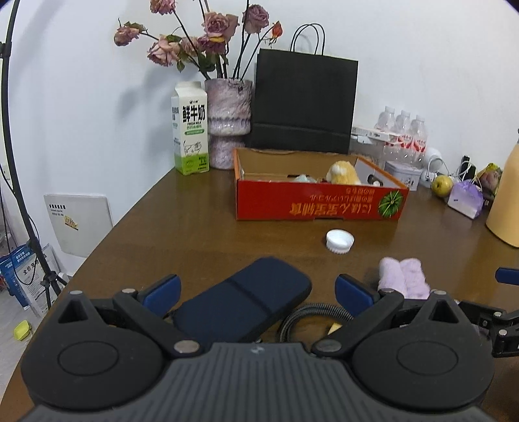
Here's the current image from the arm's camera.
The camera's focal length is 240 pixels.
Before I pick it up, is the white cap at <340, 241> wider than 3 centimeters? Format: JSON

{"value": true}

